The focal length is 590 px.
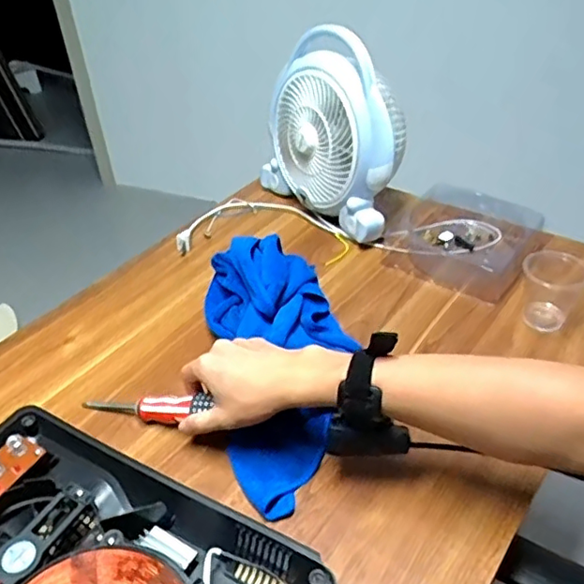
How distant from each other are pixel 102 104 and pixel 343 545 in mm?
2535

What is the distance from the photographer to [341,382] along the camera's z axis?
474mm

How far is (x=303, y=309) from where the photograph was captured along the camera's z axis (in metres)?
0.699

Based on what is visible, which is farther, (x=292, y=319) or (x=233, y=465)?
(x=292, y=319)

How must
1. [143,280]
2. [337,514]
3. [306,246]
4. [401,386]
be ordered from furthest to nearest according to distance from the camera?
[306,246]
[143,280]
[337,514]
[401,386]

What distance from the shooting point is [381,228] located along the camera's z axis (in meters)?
0.846

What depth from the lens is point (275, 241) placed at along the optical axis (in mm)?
734

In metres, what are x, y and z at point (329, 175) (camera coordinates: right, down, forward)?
(0.054, -0.167, 0.853)

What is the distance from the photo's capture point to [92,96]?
2.626 meters

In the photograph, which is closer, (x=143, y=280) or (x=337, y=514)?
(x=337, y=514)

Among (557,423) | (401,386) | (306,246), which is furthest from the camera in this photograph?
(306,246)

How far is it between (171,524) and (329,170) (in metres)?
0.539

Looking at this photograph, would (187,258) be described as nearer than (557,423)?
No

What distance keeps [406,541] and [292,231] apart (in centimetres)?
55.1

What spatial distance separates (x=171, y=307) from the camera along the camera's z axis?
0.772 meters

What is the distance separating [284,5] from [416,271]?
0.961 m

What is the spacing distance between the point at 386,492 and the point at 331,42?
607mm

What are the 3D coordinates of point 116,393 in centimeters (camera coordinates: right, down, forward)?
(-19.6, 11.3, 65.3)

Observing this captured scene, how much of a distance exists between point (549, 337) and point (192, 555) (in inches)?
18.40

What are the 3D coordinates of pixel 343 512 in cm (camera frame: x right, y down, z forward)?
(4.6, 19.5, 52.1)

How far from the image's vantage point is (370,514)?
52.0 centimetres

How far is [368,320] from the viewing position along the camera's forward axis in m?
0.735

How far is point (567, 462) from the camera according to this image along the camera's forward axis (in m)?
0.419
